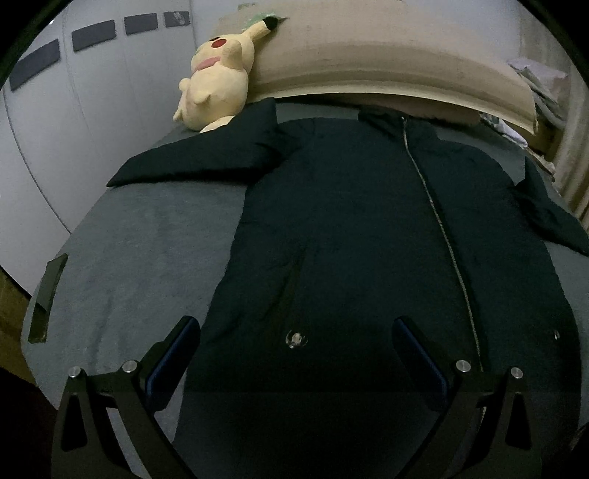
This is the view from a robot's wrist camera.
<question>Checking: how far is the dark navy padded zip-up jacket @ (x=368, y=240) from my camera right now, in cm? Number only.</question>
<answer>21.0</answer>
<question>I need the actual distance from pixel (x=355, y=195) to the dark navy padded zip-up jacket @ (x=368, y=240), not the on-screen one. Measure in cm. Number only.</question>
<answer>6.9</answer>
<question>What's the distance to pixel (x=137, y=135) from the camera position, in cm? Number only.</question>
<answer>102.2</answer>
